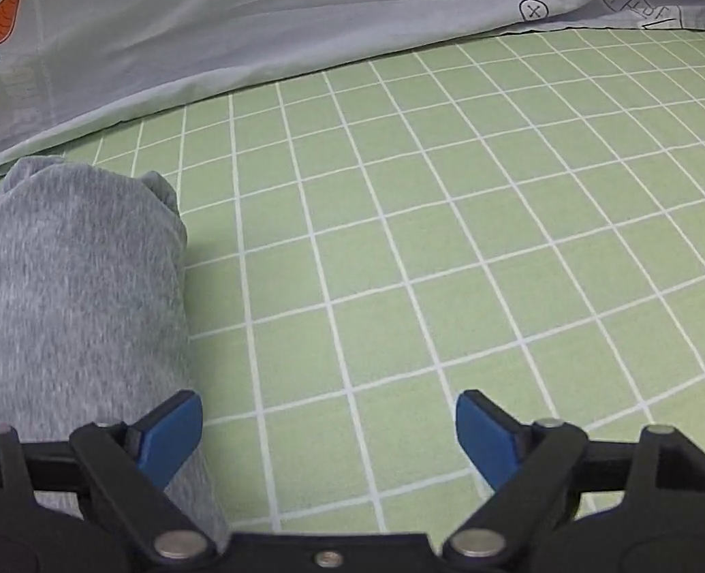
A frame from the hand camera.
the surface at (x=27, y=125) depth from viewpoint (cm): 36.7
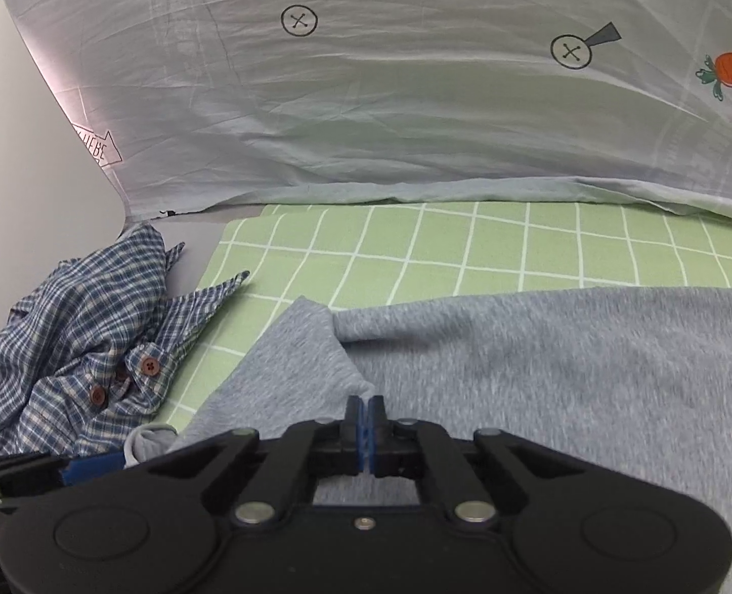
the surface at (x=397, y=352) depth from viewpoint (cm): 19.7
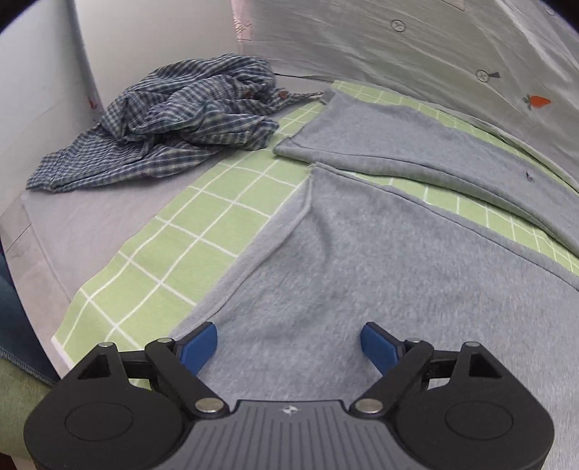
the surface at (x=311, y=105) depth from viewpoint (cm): 38.3
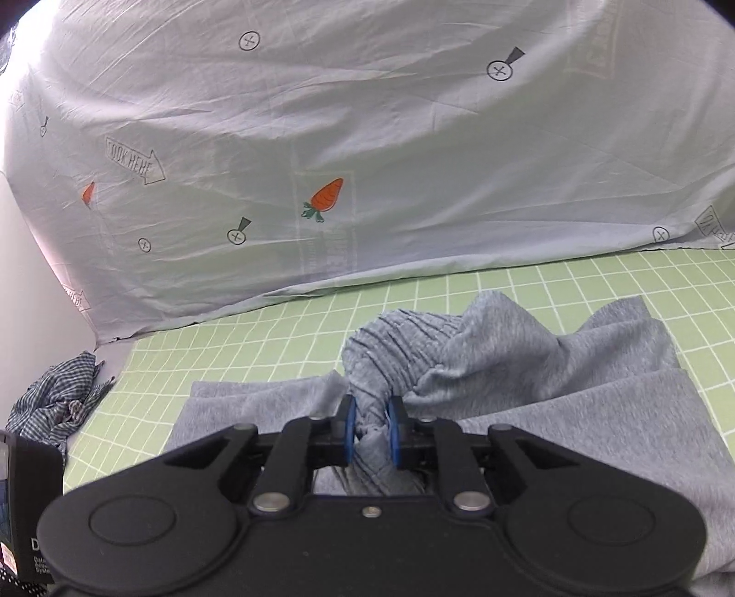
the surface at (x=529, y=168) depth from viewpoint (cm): 35.3
